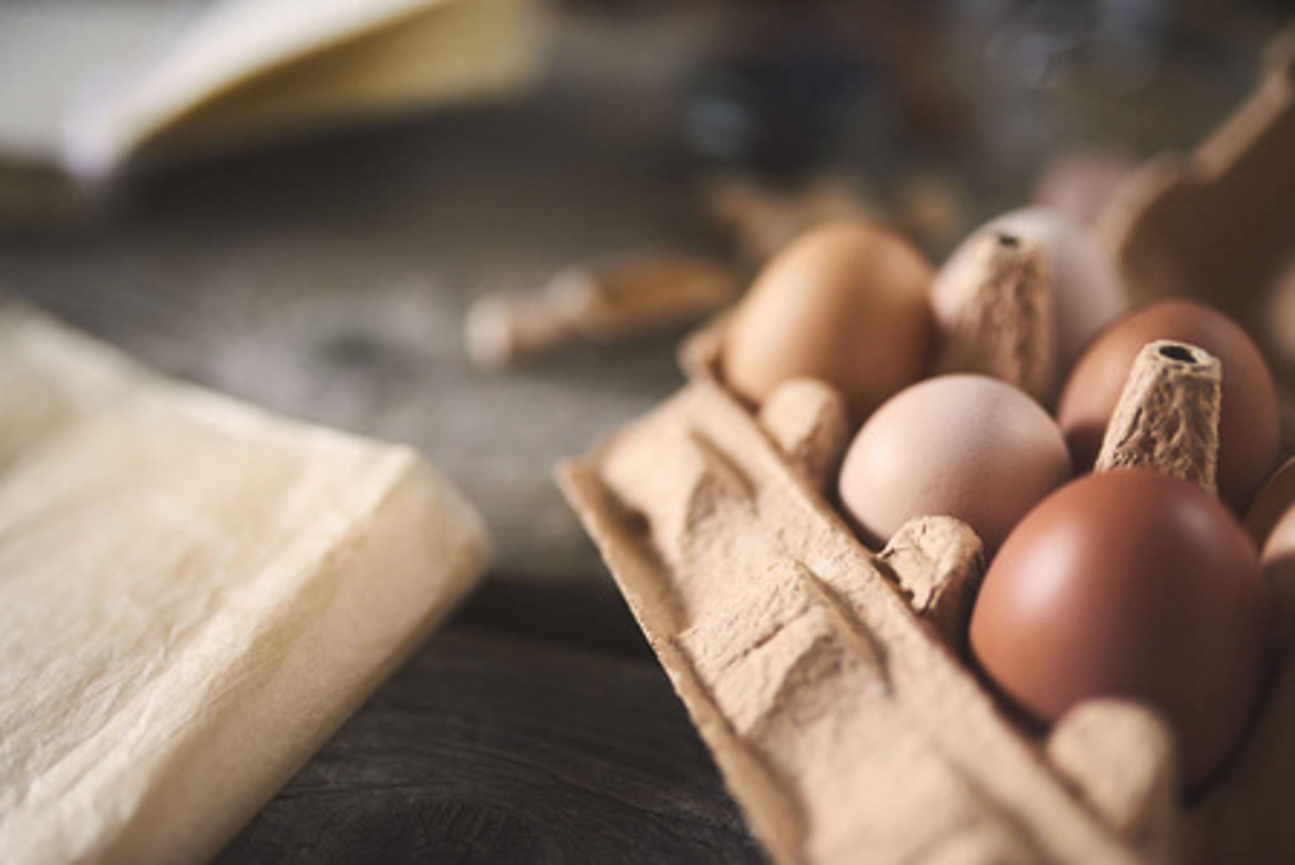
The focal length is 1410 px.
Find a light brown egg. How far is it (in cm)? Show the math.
Pixel: (953, 459)
Edge pixels: (840, 480), (1062, 439)
Size in pixels = sqrt((1062 - 840)**2 + (480 - 439)**2) = 226 px
Physical size ~ 4.2 cm
Depth = focal length * physical size / size in pixels = 1410 * 4.2 / 226 = 26.2 cm
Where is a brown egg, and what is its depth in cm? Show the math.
Pixel: (1129, 609)
Edge pixels: (1002, 552), (1264, 673)
Size in pixels = sqrt((1264 - 1002)**2 + (673 - 552)**2) = 289 px
Physical size ~ 4.5 cm
Depth = focal length * physical size / size in pixels = 1410 * 4.5 / 289 = 22.0 cm
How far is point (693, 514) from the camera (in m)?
0.285
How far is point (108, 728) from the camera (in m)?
0.253
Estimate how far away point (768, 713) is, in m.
0.232
